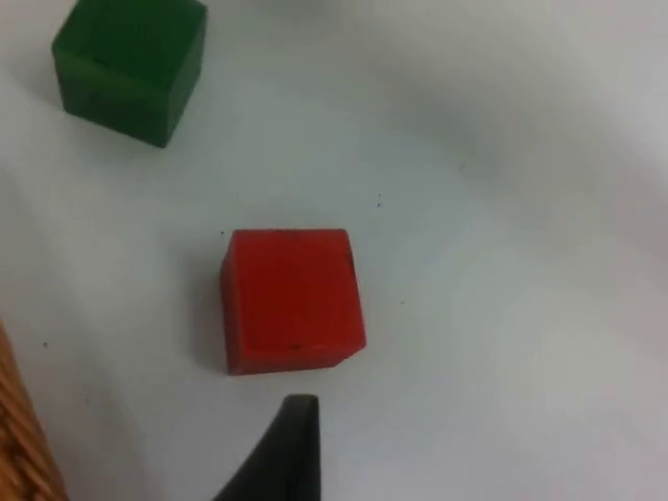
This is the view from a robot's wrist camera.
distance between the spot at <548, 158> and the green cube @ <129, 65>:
233 millimetres
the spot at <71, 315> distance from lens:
268 millimetres
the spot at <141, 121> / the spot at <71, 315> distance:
90 millimetres
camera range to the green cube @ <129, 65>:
261 millimetres
